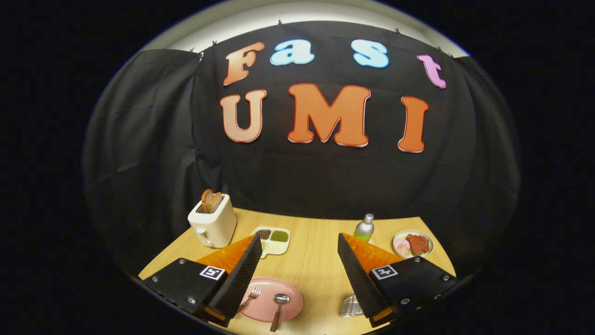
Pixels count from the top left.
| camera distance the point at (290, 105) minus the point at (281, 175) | -0.154 meters |
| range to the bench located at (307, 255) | 0.464 meters |
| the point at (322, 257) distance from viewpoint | 0.453 meters |
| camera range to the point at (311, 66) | 0.512 meters |
